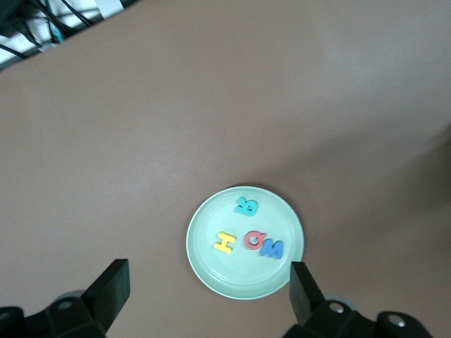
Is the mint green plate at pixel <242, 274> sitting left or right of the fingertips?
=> right
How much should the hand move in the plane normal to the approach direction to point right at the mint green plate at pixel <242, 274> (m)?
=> 0.035 meters right and 0.150 meters down
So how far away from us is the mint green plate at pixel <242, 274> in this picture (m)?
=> 0.491 meters
